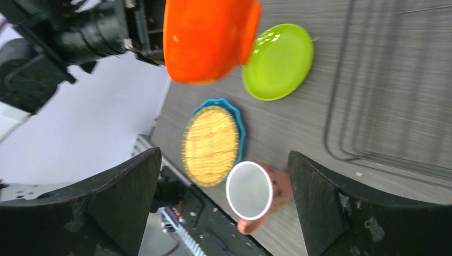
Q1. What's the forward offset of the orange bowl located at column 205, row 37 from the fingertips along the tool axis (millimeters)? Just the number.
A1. 71

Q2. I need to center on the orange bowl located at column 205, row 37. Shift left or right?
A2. left

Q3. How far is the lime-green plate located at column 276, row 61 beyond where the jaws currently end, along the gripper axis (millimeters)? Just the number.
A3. 309

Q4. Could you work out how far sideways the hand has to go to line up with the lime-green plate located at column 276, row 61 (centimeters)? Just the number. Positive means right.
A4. +10.0

